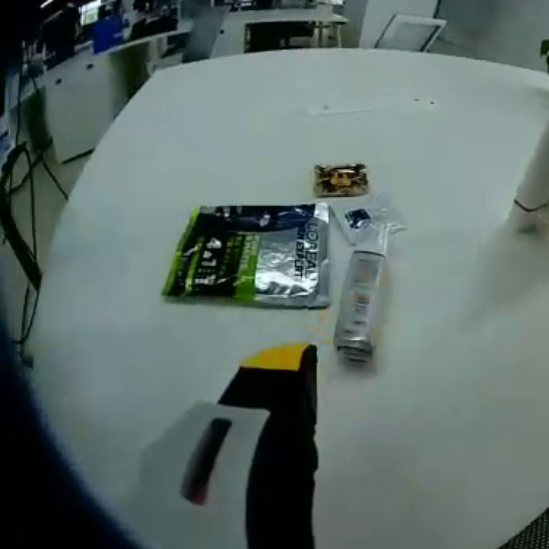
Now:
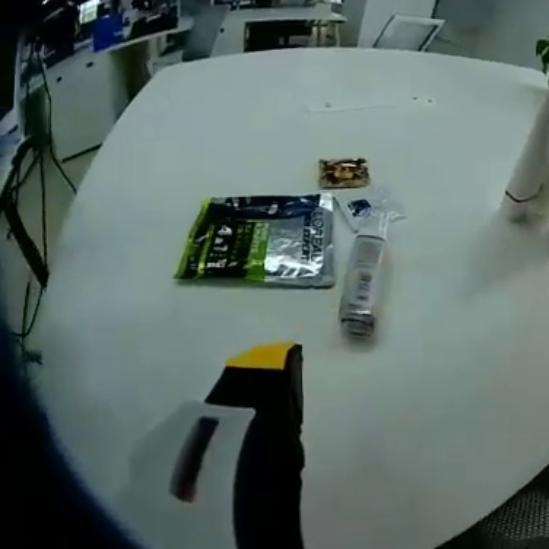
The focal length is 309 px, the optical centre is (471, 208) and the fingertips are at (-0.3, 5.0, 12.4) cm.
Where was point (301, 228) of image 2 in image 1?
[294, 241]
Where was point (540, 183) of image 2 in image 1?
out of view
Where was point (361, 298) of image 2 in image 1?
[357, 323]
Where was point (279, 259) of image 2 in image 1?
[270, 275]
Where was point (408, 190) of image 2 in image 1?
[408, 197]
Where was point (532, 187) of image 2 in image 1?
[542, 195]
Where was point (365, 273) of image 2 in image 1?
[362, 295]
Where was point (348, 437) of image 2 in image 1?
[351, 462]
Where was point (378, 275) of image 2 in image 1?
[376, 296]
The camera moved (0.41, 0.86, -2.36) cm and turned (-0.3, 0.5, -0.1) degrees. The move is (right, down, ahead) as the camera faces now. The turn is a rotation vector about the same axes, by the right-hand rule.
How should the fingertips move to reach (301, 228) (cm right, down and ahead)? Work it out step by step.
In image 1: (294, 241)
Lens distortion: too large to triangulate
Depth by eye ~ 26.7 cm
Right of the camera ~ -16.5 cm
Down from the camera ~ 1.9 cm
Offset = (right, down, depth) - fingertips = (-16.5, 1.9, 26.7) - (-0.3, 5.0, 12.4) = (-16.2, -3.1, 14.3) cm
Between the fingers? no
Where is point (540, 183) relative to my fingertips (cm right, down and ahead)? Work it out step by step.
In image 1: out of view, so can't triangulate
Depth by eye ~ 35.9 cm
Right of the camera ~ 8.2 cm
Down from the camera ~ -3.0 cm
Offset = (right, down, depth) - fingertips = (8.2, -3.0, 35.9) - (-0.3, 5.0, 12.4) = (8.5, -8.0, 23.5) cm
Between the fingers? no
